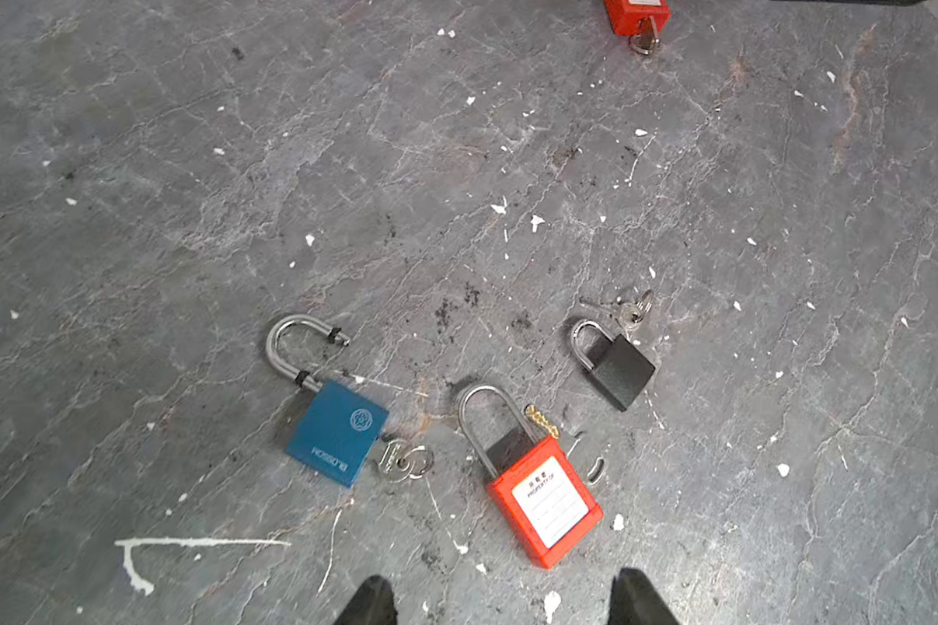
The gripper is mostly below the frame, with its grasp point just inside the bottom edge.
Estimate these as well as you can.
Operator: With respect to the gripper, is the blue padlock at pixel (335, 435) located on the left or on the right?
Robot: left
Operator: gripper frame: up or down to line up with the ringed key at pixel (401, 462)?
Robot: down
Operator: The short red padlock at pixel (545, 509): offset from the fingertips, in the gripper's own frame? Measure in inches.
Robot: right by 0.9 in, then down by 4.1 in, then forward by 4.8 in
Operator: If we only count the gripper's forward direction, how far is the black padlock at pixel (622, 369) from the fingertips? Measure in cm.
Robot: about 18.7 cm
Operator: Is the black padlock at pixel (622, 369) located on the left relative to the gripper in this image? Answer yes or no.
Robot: no
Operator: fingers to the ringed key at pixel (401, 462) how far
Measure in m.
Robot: about 0.170 m
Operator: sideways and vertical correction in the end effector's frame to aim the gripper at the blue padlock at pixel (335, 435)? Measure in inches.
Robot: left by 3.0 in, then down by 2.7 in
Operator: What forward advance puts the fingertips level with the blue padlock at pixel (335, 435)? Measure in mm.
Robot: about 133 mm
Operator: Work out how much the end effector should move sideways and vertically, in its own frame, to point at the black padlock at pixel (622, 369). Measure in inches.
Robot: right by 2.8 in, then down by 2.8 in
